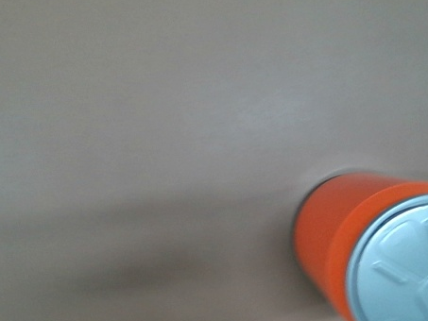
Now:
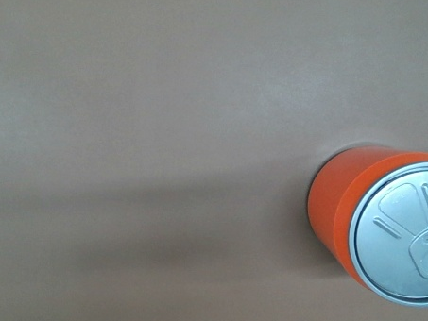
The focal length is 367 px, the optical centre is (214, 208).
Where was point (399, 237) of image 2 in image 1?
[405, 282]
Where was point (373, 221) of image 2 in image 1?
[374, 266]
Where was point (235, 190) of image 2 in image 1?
[213, 229]
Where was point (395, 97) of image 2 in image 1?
[379, 118]
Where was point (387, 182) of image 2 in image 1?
[386, 220]
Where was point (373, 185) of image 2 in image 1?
[370, 224]
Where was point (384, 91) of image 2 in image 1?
[367, 111]
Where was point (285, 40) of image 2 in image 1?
[257, 62]
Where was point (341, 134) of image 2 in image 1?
[325, 161]
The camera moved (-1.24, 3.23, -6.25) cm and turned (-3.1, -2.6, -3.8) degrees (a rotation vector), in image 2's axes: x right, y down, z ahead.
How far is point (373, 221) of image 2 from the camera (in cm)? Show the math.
Same point in image 1: (374, 266)
Lens distortion: small
Corrected for the turn = (374, 266) rotated by (3.1, 2.6, 3.8) degrees = (389, 258)
Shift in y = 258 - 221 = 37 px
Pixels from centre = 258 - 208 = 50 px
Depth = (focal length × move down - pixels from centre × move ahead) / shift = (367 × 3.23 - 50 × (-6.25)) / 37 = (1185.41 - (-312.5)) / 37 = 1497.91 / 37 = 40.5 cm
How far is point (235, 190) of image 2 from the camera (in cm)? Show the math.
Same point in image 1: (213, 229)
Lens distortion: small
Corrected for the turn = (213, 229) rotated by (3.1, 2.6, 3.8) degrees = (229, 210)
Shift in y = 210 - 190 = 20 px
Pixels from centre = 210 - 208 = 2 px
Depth = (focal length × move down - pixels from centre × move ahead) / shift = (367 × 3.23 - 2 × (-6.25)) / 20 = (1185.41 - (-12.5)) / 20 = 1197.91 / 20 = 59.9 cm
